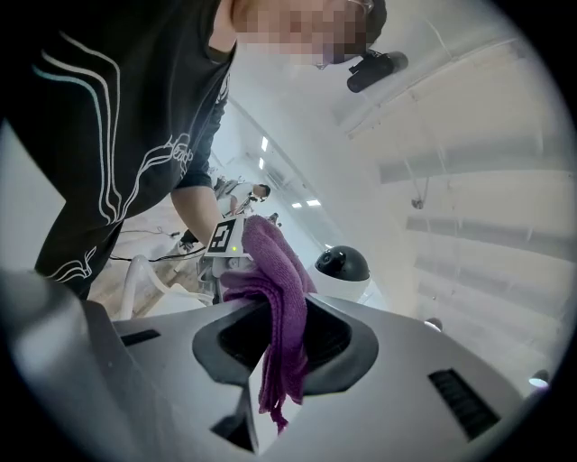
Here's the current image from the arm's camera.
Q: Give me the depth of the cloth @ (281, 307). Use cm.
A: Approximately 9 cm.
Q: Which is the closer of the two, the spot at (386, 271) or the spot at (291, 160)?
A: The spot at (291, 160), I think.
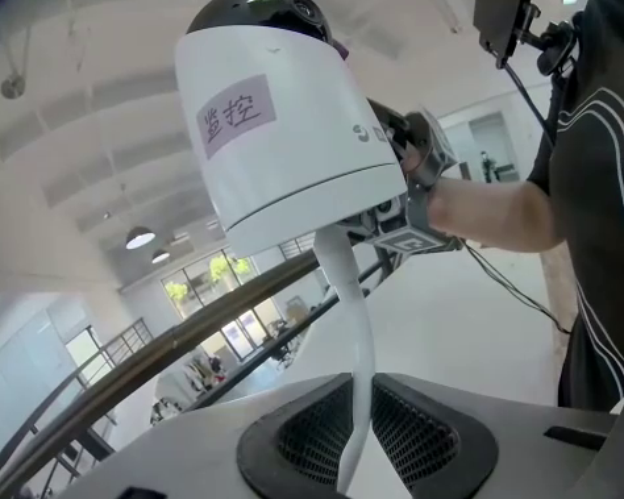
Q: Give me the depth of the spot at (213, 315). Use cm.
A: Approximately 59 cm.
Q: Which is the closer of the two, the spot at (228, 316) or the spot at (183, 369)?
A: The spot at (228, 316), I think.
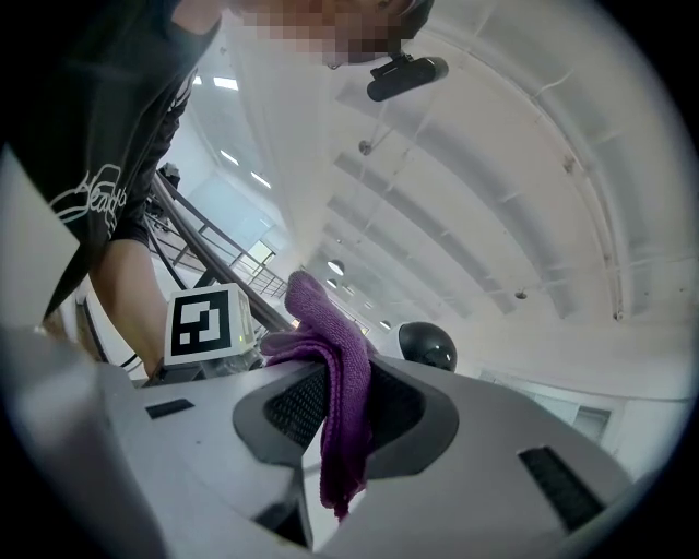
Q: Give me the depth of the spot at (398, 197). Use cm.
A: Approximately 320 cm.
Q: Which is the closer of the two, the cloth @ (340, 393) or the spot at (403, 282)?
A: The cloth @ (340, 393), I think.
